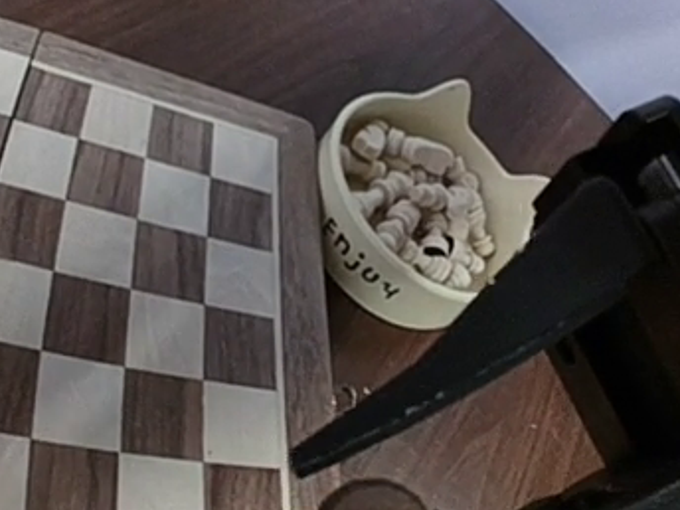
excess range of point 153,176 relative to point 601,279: 15.1 centimetres.
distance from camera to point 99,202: 24.7 centimetres.
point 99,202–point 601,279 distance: 19.5 centimetres.
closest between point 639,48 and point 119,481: Point 119,481.
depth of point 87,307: 22.4 centimetres.
